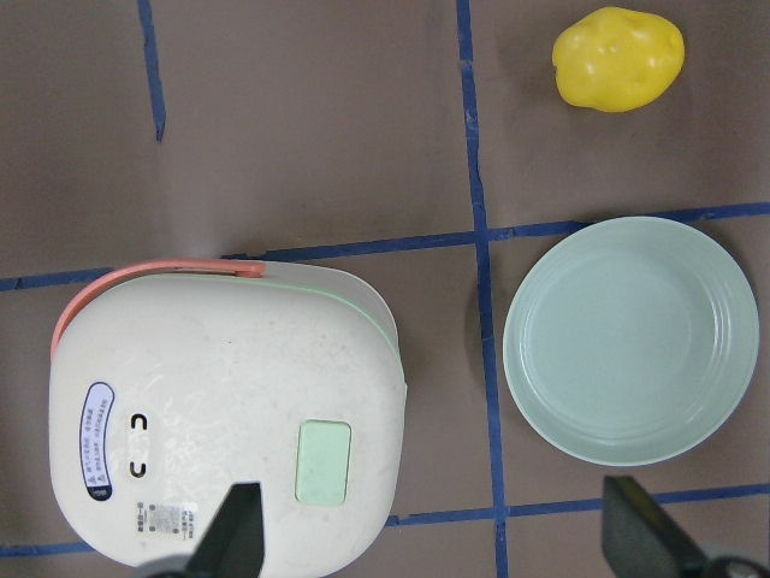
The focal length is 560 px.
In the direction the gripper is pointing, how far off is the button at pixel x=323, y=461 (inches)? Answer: That'd be 4.8 in.
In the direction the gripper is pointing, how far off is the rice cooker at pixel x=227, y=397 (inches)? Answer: That'd be 4.8 in.
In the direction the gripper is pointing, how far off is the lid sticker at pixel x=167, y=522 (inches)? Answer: That'd be 4.9 in.
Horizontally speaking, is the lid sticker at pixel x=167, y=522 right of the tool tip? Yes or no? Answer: no
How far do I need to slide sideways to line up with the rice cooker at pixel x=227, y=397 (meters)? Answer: My estimate is 0.093 m left.
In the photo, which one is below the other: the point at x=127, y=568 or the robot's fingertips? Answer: In the photo, the point at x=127, y=568 is below the robot's fingertips.
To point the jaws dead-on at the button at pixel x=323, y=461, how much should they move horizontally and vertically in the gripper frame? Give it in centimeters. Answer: It's 4.6 cm left and 4.1 cm down in the gripper's frame.
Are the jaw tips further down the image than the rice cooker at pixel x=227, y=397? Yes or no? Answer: Yes.
